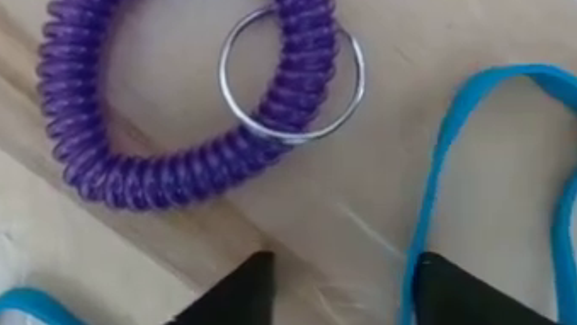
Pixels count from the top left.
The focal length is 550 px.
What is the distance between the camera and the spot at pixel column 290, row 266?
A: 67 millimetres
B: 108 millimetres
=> B
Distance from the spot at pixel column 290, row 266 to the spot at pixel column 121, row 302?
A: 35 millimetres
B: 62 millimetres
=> A
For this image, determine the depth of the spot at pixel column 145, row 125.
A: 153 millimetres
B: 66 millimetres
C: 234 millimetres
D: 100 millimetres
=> D
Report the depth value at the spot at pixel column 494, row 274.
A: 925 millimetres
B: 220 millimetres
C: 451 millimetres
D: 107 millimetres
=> D
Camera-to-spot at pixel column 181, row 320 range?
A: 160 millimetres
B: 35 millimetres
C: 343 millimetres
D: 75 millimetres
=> D
